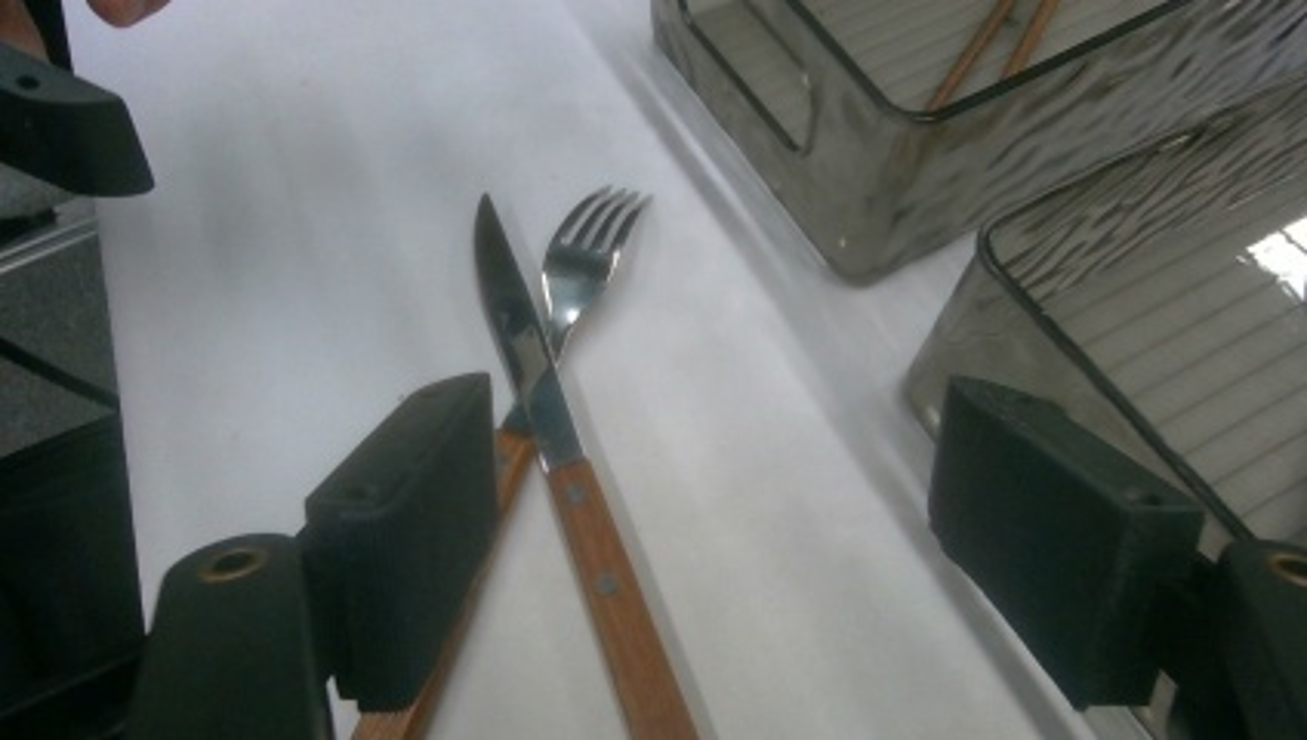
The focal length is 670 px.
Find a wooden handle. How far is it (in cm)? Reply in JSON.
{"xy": [651, 701], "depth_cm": 17.1}
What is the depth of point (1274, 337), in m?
0.209
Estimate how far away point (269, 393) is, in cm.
22.7
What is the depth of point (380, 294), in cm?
24.0
